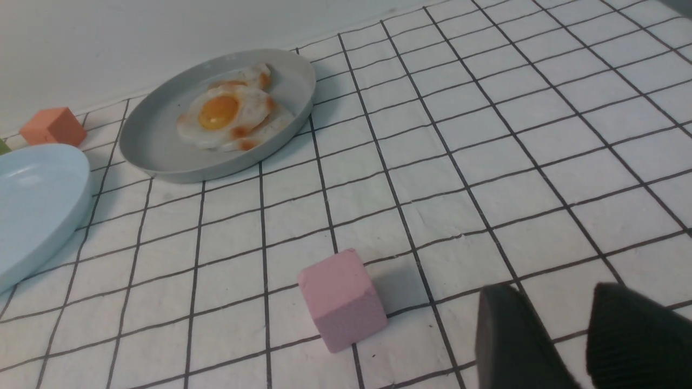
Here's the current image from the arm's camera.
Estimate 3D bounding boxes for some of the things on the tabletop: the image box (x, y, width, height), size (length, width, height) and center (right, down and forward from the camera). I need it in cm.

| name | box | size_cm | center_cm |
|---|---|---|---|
| pink block | [298, 249, 90, 104] | [3.4, 3.2, 3.6] | [-0.1, 5.9, 26.3] |

